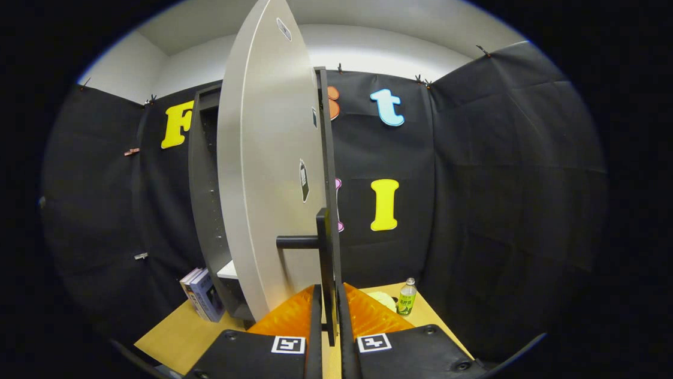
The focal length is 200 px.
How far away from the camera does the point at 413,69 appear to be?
1.021m

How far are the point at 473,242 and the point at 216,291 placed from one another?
3.892 feet

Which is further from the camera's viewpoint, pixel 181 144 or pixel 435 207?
pixel 435 207

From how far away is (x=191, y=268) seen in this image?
0.770 meters

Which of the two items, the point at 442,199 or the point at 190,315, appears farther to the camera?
the point at 442,199

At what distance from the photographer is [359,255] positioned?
1012 mm

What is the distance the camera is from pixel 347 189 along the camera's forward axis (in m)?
0.977

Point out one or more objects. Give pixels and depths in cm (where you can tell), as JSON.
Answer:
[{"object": "wooden table", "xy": [178, 338]}, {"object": "shoe cabinet door", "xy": [265, 176]}, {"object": "bottle", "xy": [406, 297], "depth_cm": 56.0}]

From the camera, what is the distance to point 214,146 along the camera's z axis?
51.8cm

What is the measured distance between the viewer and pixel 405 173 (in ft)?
3.356

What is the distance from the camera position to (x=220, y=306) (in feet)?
1.842

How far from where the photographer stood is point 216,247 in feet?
1.562

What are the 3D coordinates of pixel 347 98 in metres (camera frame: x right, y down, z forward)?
(0.066, -0.559, 0.950)

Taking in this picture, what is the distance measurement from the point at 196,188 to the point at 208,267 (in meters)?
0.259

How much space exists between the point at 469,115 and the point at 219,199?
114.7 centimetres

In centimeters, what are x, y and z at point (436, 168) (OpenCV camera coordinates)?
(58.5, -15.0, 104.3)

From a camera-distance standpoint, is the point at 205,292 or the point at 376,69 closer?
the point at 205,292

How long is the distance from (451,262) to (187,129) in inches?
63.79
